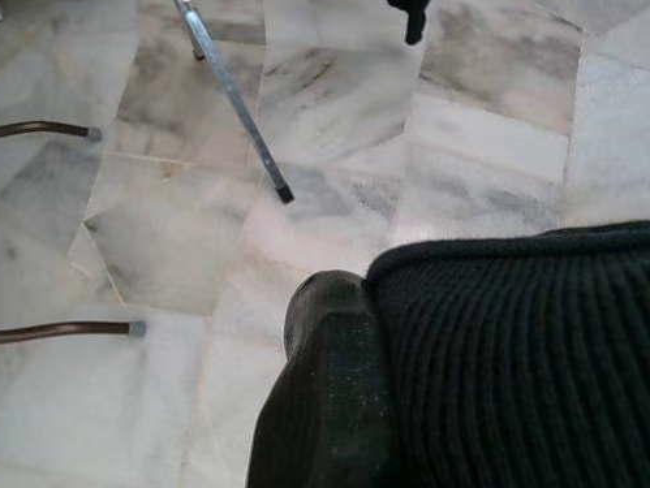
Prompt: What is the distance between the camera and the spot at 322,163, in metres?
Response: 1.007 m

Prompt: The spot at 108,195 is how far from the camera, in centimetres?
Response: 102.4 cm

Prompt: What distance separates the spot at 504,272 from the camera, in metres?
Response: 0.076 m

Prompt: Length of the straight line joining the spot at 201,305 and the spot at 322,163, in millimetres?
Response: 345 mm

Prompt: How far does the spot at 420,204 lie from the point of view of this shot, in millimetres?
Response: 944 mm

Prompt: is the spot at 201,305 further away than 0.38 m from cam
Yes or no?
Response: yes

